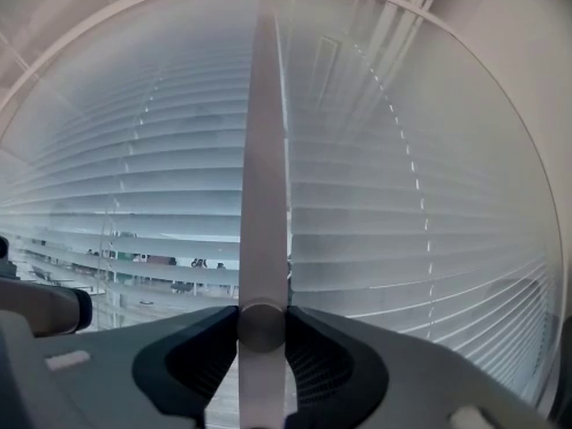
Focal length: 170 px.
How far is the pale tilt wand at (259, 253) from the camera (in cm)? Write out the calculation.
Actual span ≈ 2.8 cm
Endpoints: (240, 253), (286, 254)
Span in pixels = √((286 - 240)² + (254 - 253)²) = 46 px
Distance from the camera = focal length × actual span / span in pixels = 170 × 2.8 / 46 = 10.3 cm
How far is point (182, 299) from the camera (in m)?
0.15
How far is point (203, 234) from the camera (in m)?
0.16
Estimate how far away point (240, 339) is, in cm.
9.6
